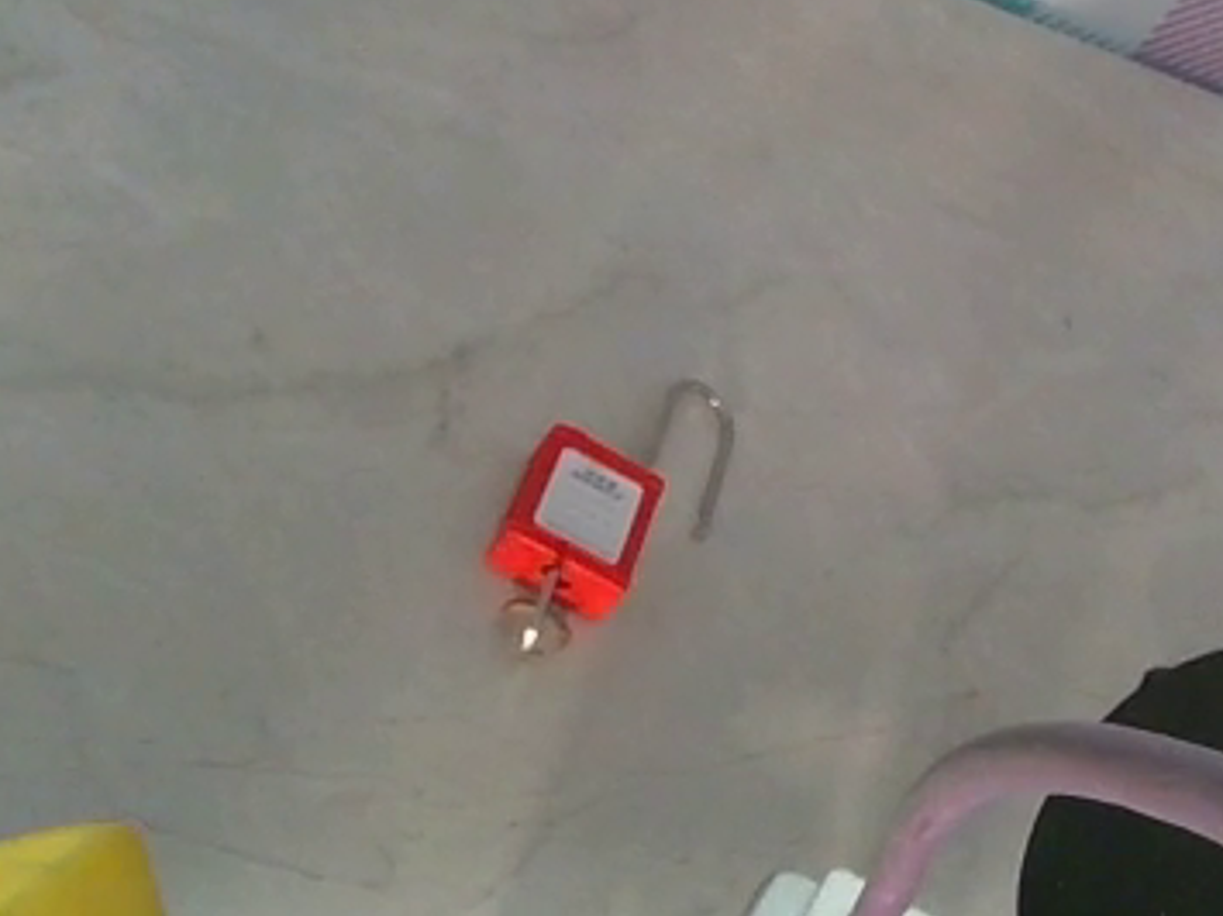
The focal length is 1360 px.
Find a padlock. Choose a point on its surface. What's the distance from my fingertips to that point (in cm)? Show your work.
Where the fingertips would meet: at (774, 901), depth ≈ 9.3 cm
Padlock: at (587, 504), depth ≈ 39.2 cm
Forward = object depth - fingertip depth = 39.2 - 9.3 = 29.9 cm
Right of the fingertips ≈ -5.1 cm
Down from the fingertips ≈ -0.2 cm
Total distance = √(forward² + right² + down²) = √(29.9² + (-5.1)² + (-0.2)²) = 30.3 cm
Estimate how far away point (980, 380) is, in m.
0.56
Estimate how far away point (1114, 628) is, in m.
0.51
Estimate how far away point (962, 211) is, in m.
0.62
